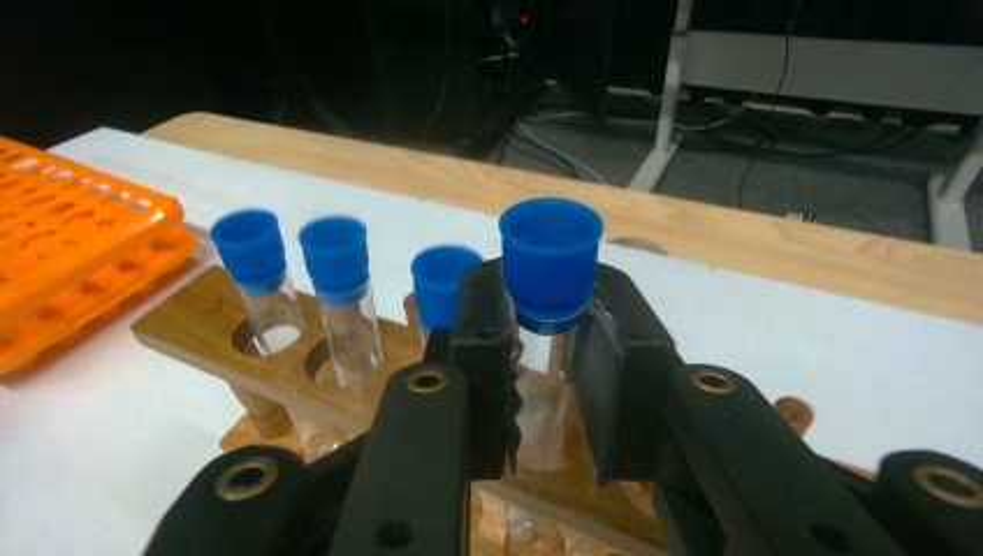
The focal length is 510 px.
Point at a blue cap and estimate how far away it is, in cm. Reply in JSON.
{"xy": [550, 228], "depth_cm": 7.1}
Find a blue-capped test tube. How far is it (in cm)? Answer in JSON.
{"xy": [332, 237], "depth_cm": 12.3}
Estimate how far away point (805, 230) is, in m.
0.343
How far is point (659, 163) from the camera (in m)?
1.563
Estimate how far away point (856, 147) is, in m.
1.622
